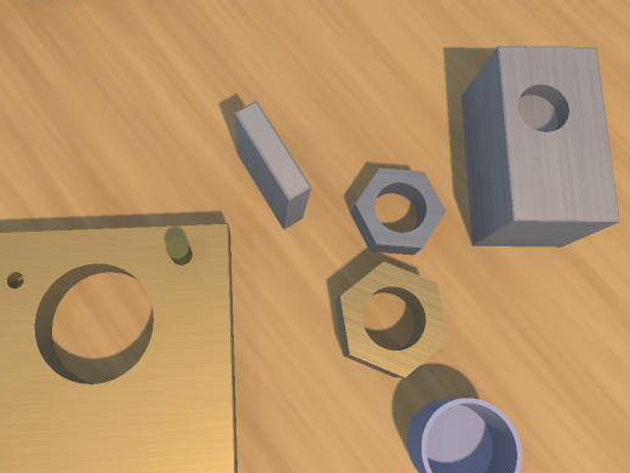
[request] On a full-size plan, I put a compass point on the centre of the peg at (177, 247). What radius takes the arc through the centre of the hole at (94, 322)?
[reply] about 4.1 cm
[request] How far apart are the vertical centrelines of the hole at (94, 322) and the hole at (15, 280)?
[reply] about 3.5 cm
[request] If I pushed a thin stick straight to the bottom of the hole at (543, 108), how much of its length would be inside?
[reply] about 1.0 cm
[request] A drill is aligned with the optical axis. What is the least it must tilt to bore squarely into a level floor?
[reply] about 12°
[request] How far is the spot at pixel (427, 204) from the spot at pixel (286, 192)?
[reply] about 6.8 cm
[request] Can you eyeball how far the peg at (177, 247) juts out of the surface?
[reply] about 1.5 cm
